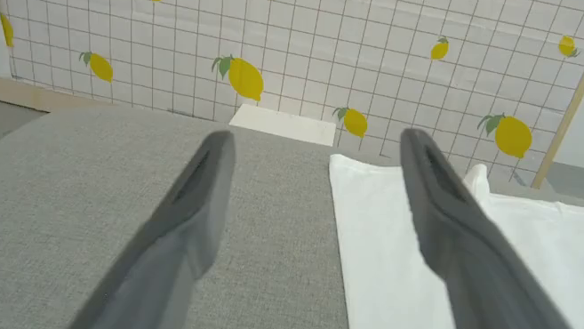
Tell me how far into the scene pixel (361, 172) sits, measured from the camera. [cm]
42.6
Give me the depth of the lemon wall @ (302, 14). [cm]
86.9
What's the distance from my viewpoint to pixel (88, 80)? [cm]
104.4
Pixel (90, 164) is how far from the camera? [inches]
15.1
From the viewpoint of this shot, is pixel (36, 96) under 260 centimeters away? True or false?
True
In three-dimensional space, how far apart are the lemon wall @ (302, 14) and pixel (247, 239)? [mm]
657
